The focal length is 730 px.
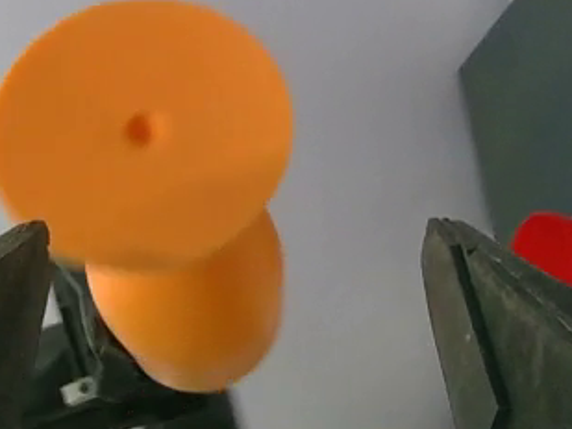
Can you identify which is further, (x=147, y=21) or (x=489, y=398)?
(x=147, y=21)

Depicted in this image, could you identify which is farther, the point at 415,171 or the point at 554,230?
the point at 415,171

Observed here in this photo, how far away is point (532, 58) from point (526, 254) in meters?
0.306

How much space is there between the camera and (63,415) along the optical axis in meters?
0.439

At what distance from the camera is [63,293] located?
379mm

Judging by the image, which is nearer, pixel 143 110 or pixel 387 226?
pixel 143 110

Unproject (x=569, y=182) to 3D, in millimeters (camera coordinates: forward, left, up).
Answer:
(706, -274, 32)

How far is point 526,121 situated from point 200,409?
50.5 cm

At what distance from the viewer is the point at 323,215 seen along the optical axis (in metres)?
0.911

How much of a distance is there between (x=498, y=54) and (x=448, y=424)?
0.471 m

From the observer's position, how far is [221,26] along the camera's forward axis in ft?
0.560

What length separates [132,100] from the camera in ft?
0.553

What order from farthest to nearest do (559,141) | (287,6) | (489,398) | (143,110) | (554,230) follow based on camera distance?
1. (287,6)
2. (559,141)
3. (554,230)
4. (143,110)
5. (489,398)

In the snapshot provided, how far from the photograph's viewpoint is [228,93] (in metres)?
0.169

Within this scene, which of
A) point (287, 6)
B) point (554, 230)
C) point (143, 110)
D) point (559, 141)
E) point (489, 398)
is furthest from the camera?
point (287, 6)

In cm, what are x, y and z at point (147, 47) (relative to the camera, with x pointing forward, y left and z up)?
(17.0, 3.3, 4.0)

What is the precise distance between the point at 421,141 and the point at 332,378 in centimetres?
32.0

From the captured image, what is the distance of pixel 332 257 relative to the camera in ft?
3.000

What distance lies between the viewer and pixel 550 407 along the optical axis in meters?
0.091

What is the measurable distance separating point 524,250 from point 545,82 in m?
0.267

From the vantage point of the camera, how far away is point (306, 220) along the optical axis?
90.5cm

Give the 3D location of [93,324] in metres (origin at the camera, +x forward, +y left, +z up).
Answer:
(0.361, 0.095, -0.054)

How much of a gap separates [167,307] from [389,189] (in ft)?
2.446
